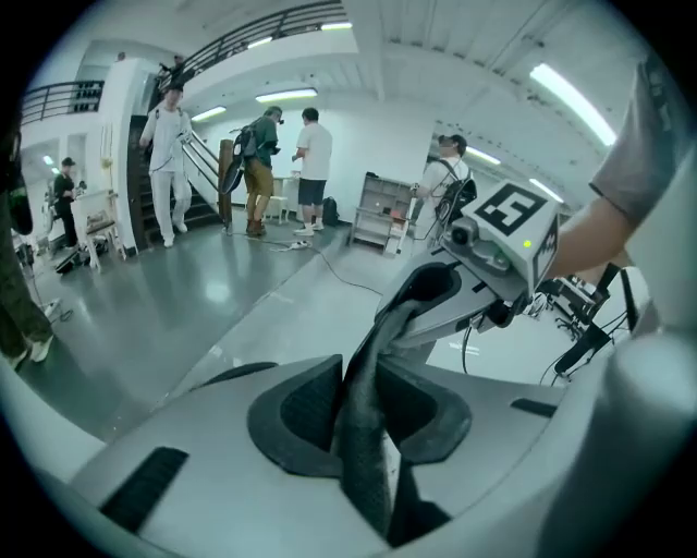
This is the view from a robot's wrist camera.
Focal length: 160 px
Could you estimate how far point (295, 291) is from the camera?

1.306 m

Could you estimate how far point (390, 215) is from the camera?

2.497 m

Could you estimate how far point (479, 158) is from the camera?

3.170 m

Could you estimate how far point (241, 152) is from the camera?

1.458 m

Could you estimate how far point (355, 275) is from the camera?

2.020 m

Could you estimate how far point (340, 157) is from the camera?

2.526 m

